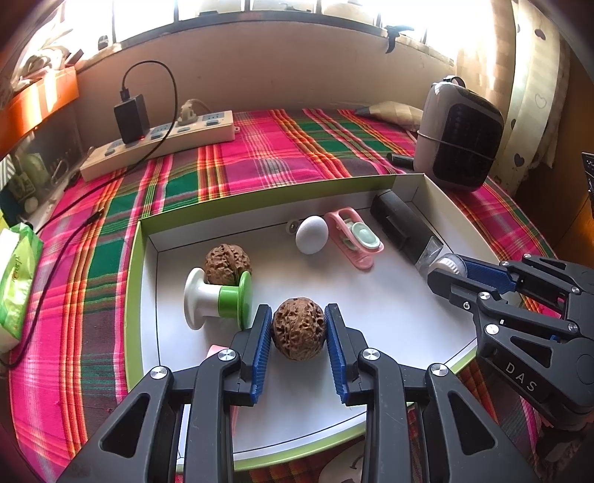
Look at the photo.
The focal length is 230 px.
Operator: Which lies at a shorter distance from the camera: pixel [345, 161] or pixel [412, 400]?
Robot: pixel [412, 400]
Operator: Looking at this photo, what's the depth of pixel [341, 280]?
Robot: 148 millimetres
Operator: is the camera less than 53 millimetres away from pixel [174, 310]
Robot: no
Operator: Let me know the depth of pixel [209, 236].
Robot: 157 millimetres
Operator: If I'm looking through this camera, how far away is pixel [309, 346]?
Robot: 99 millimetres
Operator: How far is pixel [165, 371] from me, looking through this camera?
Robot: 64 millimetres
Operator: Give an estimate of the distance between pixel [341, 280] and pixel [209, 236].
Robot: 98 millimetres
